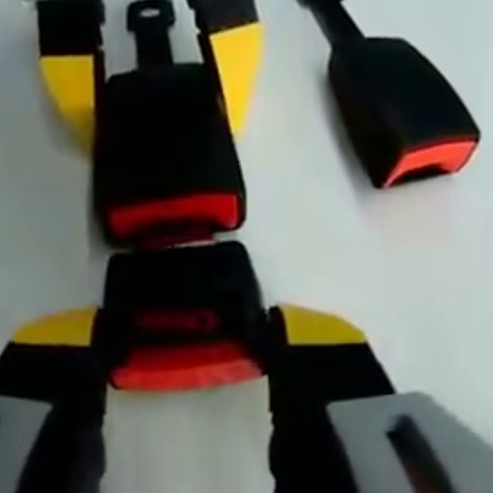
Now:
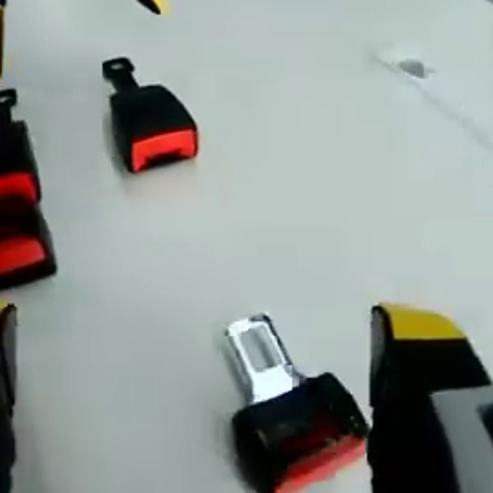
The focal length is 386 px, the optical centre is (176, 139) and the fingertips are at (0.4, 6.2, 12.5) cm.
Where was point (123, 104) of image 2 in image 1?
[355, 64]
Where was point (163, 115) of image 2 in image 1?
[428, 104]
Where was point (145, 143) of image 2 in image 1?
[416, 154]
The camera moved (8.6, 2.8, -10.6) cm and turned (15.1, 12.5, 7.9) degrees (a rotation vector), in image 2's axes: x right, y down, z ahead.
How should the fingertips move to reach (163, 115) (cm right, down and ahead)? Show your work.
Match in image 1: (428, 104)
Lens distortion: too large to triangulate
Depth by eye ≈ 26.3 cm
Right of the camera = (x − centre x) × depth / focal length = (163 − 176) × 26.3 / 386 = -0.9 cm
Down from the camera = (y − centre y) × depth / focal length = (115 − 139) × 26.3 / 386 = -1.6 cm
From the fingertips = (right, down, depth) − fingertips = (-0.9, -1.6, 26.3) − (0.4, 6.2, 12.5) = (-1.3, -7.8, 13.8) cm
If I closed now, would that point be between the fingertips? no
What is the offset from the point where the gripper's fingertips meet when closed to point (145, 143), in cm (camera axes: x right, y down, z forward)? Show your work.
Match in image 1: (416, 154)
Lens distortion: too large to triangulate
Depth by eye ≈ 25.0 cm
Right of the camera = (x − centre x) × depth / focal length = (145 − 176) × 25.0 / 386 = -2.0 cm
Down from the camera = (y − centre y) × depth / focal length = (143 − 139) × 25.0 / 386 = 0.3 cm
From the fingertips = (right, down, depth) − fingertips = (-2.0, 0.3, 25.0) − (0.4, 6.2, 12.5) = (-2.4, -5.9, 12.5) cm
If I closed now, would that point be between the fingertips? no
